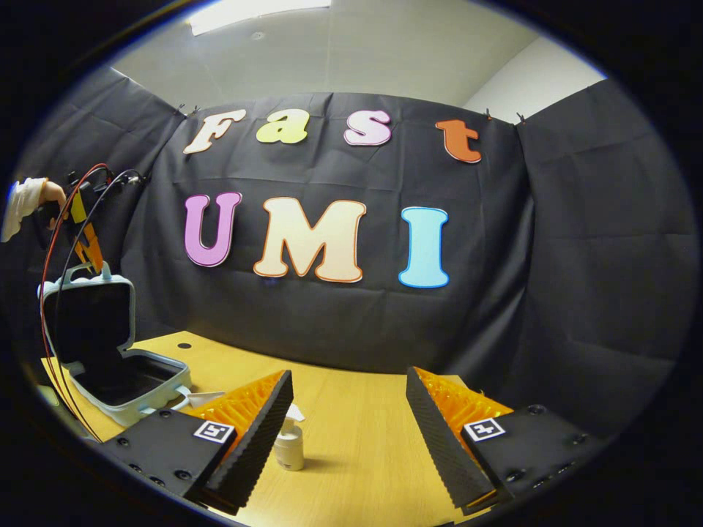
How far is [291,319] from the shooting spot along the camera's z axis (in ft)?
2.560

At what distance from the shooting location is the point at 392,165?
0.842 meters

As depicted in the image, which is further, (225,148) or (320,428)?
(225,148)

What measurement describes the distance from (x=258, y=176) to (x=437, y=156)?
29.09 inches

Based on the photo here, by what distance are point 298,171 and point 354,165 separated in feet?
0.731

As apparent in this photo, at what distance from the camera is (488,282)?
751mm

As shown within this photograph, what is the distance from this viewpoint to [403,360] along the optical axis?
748mm

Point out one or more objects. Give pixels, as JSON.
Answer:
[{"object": "light blue suitcase", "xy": [124, 399]}, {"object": "yellow wooden table", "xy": [351, 468]}, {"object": "small white bottle", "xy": [288, 443]}]

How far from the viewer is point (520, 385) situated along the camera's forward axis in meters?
0.603

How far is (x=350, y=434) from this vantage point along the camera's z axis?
1.317 feet

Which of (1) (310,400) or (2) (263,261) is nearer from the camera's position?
(1) (310,400)

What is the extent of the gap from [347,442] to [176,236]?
1.055m

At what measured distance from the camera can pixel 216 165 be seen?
2.780ft

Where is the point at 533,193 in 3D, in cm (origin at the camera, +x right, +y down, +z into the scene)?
(80.8, -36.3, 77.0)

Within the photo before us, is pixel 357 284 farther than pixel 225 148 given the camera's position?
No

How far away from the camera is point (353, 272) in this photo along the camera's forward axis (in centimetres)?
77.1

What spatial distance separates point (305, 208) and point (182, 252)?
57.5cm

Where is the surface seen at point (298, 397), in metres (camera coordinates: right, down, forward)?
(-0.149, 0.422, 0.545)
